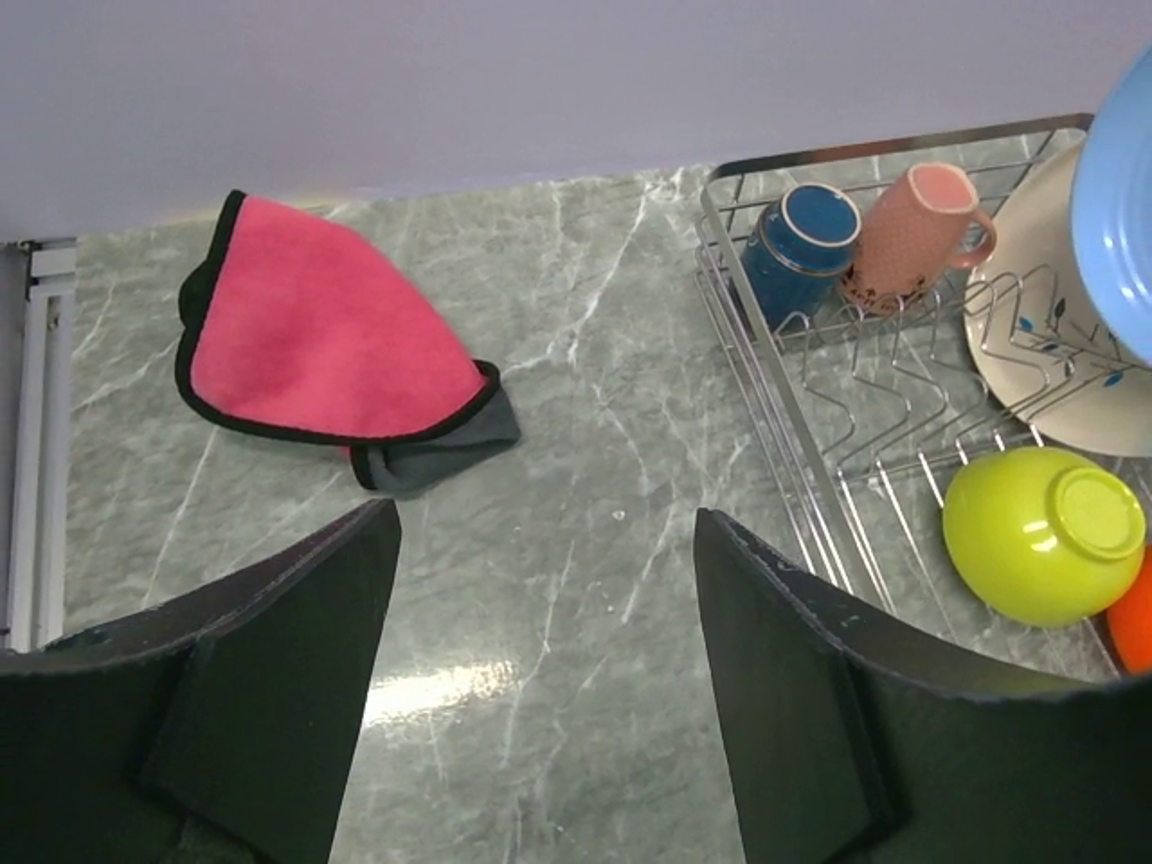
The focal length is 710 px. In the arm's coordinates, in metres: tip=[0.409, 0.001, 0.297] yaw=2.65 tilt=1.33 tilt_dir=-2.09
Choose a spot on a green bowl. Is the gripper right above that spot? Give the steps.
Green bowl: pixel (1041, 526)
Going straight down, the gripper lands at: (516, 677)
Offset right in the image ≈ 0.286 m
Offset up in the image ≈ 0.077 m
Image right, in the arm's axes = (cos(yaw), sin(yaw)) = (cos(2.65), sin(2.65)) = (-0.882, 0.472)
Image up, in the arm's axes = (-sin(yaw), cos(yaw)) = (-0.472, -0.882)
Move = offset right × image right + offset up × image up = 0.286 × (-0.882, 0.472) + 0.077 × (-0.472, -0.882) = (-0.289, 0.067) m
New position = tip + move = (0.409, 0.001) + (-0.289, 0.067) = (0.120, 0.068) m
Length of the move = √((-0.289)² + 0.067²) = 0.297 m
Lined up (within 0.02 m)? 0.297 ≥ 0.02, so no
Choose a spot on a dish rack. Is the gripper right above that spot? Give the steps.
Dish rack: pixel (870, 409)
Going straight down, the gripper lands at: (516, 677)
Offset right in the image ≈ 0.242 m
Offset up in the image ≈ 0.186 m
Image right, in the arm's axes = (cos(yaw), sin(yaw)) = (cos(2.65), sin(2.65)) = (-0.882, 0.472)
Image up, in the arm's axes = (-sin(yaw), cos(yaw)) = (-0.472, -0.882)
Move = offset right × image right + offset up × image up = 0.242 × (-0.882, 0.472) + 0.186 × (-0.472, -0.882) = (-0.301, -0.050) m
New position = tip + move = (0.409, 0.001) + (-0.301, -0.050) = (0.108, -0.049) m
Length of the move = √((-0.301)² + (-0.050)²) = 0.305 m
Lined up (within 0.02 m)? 0.305 ≥ 0.02, so no
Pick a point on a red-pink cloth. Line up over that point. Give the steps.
Red-pink cloth: pixel (314, 341)
Going straight down, the gripper lands at: (516, 677)
Offset right in the image ≈ -0.135 m
Offset up in the image ≈ 0.191 m
Image right, in the arm's axes = (cos(yaw), sin(yaw)) = (cos(2.65), sin(2.65)) = (-0.882, 0.472)
Image up, in the arm's axes = (-sin(yaw), cos(yaw)) = (-0.472, -0.882)
Move = offset right × image right + offset up × image up = -0.135 × (-0.882, 0.472) + 0.191 × (-0.472, -0.882) = (0.029, -0.232) m
New position = tip + move = (0.409, 0.001) + (0.029, -0.232) = (0.438, -0.231) m
Length of the move = √(0.029² + (-0.232)²) = 0.234 m
Lined up to begin with (within 0.02 m)? 0.234 ≥ 0.02, so no
